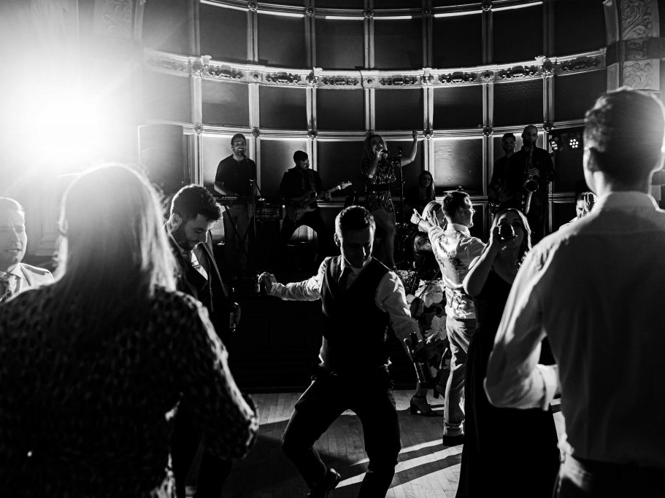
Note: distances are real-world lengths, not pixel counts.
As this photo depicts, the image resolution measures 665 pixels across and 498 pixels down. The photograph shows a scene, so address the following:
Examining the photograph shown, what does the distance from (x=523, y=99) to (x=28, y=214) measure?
7229mm

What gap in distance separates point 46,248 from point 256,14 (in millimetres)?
5109

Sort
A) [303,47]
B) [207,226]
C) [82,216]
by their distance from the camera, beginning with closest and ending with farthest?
1. [82,216]
2. [207,226]
3. [303,47]

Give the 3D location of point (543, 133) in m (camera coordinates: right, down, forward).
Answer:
(3.21, -1.76, 9.92)

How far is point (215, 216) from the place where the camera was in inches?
121

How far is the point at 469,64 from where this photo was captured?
34.1 ft

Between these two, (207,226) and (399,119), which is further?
(399,119)

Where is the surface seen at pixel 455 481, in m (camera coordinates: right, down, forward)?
(0.74, 1.39, 3.90)

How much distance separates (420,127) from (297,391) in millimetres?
5634

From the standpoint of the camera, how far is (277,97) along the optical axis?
10.3 meters

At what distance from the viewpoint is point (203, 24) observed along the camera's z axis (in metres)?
9.73

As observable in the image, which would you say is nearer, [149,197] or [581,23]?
[149,197]

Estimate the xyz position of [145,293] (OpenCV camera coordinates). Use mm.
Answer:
(-374, 89, 1316)

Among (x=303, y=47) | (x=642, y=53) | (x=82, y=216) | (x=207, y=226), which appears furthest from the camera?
(x=303, y=47)

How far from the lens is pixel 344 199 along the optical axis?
32.6 feet

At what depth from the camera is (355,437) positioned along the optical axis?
15.9 feet

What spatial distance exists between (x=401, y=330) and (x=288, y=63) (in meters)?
8.05

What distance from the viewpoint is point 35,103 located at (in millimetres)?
6526

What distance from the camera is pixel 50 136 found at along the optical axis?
6.73 meters

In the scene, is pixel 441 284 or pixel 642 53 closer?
pixel 441 284

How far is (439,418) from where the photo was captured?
532 centimetres

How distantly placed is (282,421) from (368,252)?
2606 mm

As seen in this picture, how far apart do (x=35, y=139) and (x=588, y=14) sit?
778 cm
